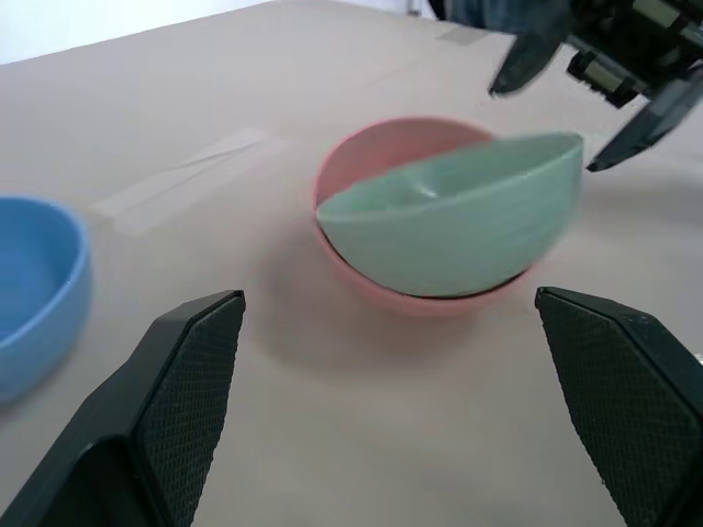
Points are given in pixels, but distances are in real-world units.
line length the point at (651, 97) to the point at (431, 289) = 14.4 centimetres
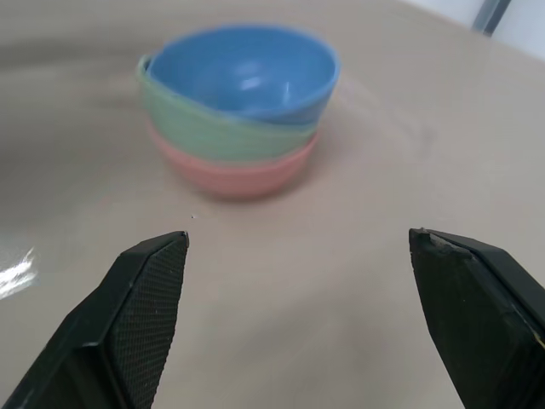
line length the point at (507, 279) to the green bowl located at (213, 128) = 17.4 centimetres
